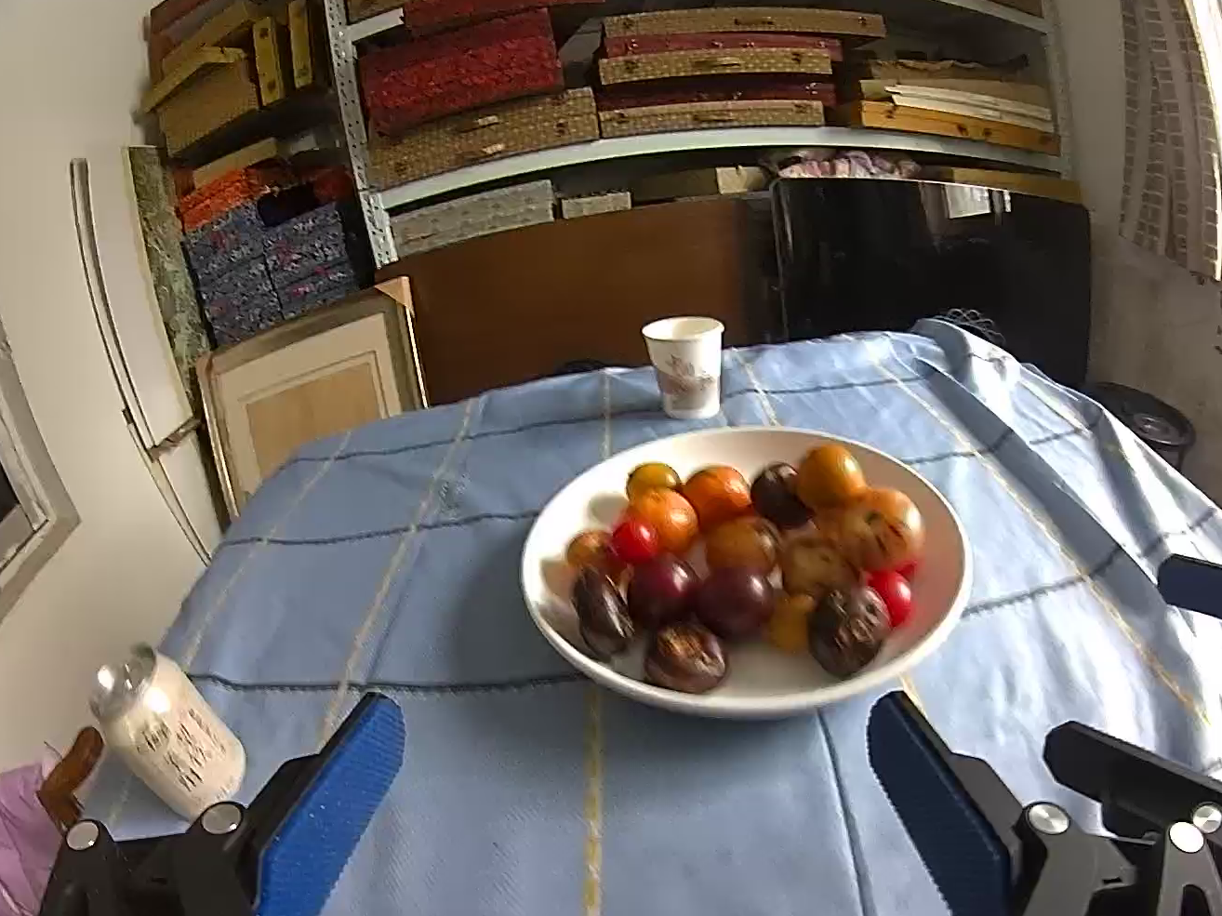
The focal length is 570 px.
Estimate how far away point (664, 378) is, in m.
0.518
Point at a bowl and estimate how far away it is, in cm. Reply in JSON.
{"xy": [941, 579], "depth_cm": 28.0}
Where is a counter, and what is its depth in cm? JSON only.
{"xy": [551, 858], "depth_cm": 21.6}
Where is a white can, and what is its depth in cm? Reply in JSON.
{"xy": [169, 735], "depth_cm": 20.6}
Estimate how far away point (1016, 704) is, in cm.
23.5
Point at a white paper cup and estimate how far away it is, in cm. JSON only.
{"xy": [684, 367], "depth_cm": 50.0}
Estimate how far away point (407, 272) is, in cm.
118.5
